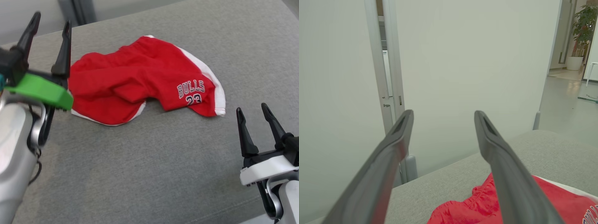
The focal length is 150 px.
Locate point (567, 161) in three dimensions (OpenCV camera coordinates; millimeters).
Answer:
(316, 132, 417)

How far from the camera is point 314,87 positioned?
0.392 meters

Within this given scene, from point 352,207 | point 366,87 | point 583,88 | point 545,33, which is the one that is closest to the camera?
point 352,207

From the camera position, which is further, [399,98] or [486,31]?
[486,31]

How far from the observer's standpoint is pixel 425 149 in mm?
663

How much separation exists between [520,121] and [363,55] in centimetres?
94.3

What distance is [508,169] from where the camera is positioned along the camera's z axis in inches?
2.72

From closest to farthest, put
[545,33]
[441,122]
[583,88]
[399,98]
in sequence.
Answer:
[399,98], [441,122], [545,33], [583,88]

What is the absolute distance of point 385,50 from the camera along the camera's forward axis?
463 millimetres

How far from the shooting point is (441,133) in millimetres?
679

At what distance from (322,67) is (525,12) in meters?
0.883

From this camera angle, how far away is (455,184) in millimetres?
339

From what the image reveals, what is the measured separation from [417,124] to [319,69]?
0.358m

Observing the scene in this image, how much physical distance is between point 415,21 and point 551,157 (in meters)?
0.575

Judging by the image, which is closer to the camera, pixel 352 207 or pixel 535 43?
pixel 352 207

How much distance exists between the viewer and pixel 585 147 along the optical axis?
0.488 m

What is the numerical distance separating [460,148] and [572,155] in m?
0.447

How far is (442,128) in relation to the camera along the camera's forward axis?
2.207 feet

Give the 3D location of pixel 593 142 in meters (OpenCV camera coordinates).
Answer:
(1.181, 0.249, 1.275)

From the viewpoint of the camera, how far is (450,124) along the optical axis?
2.272ft

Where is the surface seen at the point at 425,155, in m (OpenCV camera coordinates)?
(-0.101, 0.190, 0.673)

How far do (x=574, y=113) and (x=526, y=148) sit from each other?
5.910ft
